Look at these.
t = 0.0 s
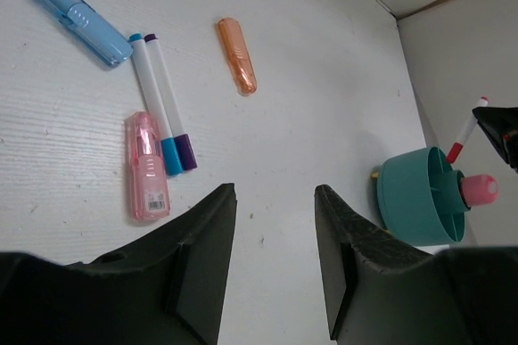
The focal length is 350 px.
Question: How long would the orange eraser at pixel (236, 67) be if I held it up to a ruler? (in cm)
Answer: Around 8.5 centimeters.

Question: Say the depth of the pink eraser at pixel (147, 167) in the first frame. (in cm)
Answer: Around 26.3 centimeters.

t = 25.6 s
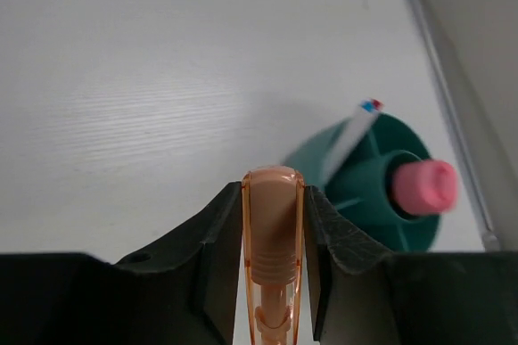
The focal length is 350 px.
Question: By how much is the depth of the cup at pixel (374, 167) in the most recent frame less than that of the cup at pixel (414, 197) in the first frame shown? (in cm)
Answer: 18.2 centimeters.

